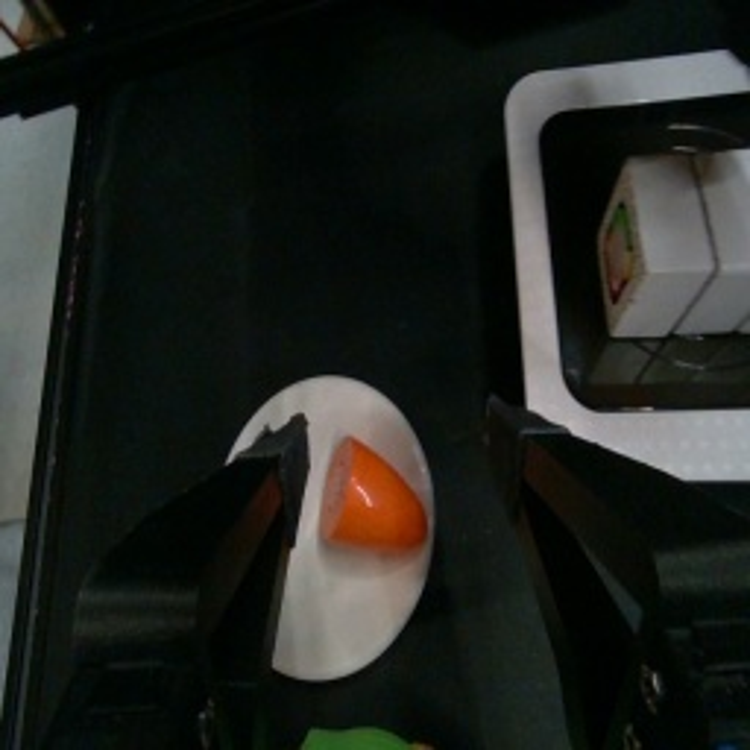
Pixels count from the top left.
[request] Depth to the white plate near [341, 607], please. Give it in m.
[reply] Close to 0.192m.
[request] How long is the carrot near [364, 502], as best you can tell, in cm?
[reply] I make the carrot near [364, 502] about 4.0cm.
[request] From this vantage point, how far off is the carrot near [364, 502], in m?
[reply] Roughly 0.186m from the viewpoint.
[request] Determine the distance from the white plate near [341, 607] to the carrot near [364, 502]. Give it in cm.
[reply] About 3.6cm apart.
